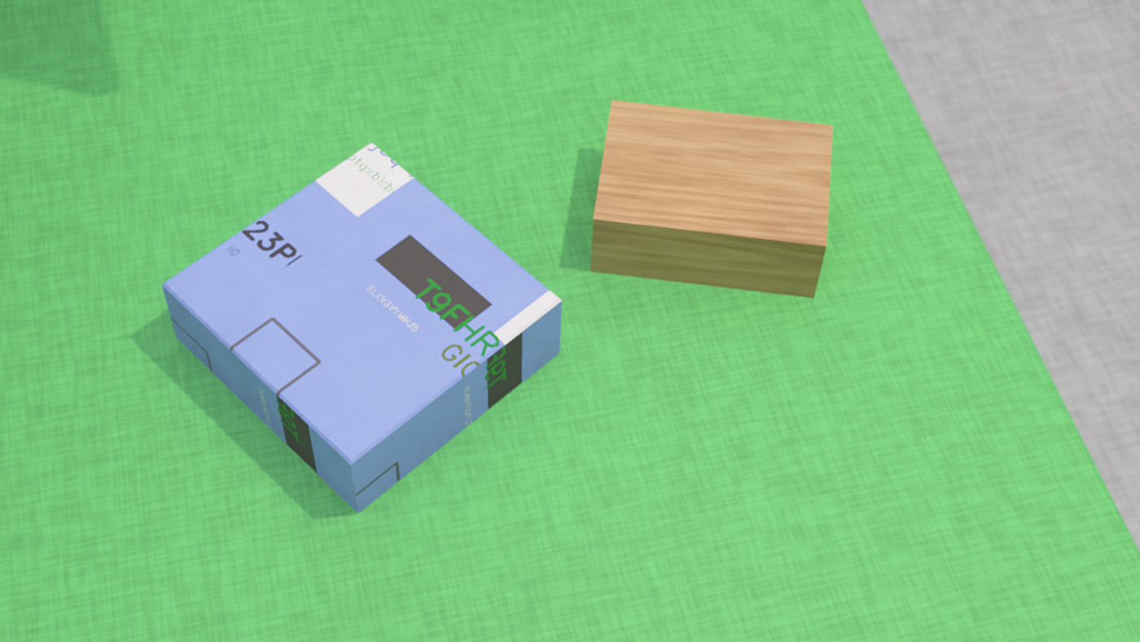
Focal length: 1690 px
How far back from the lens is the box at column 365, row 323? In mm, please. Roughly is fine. The scene depth at the box at column 365, row 323 is 495 mm.
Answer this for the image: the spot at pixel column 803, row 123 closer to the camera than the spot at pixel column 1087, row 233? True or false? True.
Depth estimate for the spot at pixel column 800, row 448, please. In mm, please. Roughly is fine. In camera coordinates, the spot at pixel column 800, row 448 has a depth of 508 mm.
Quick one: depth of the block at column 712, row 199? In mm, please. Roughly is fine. The block at column 712, row 199 sits 529 mm from the camera.
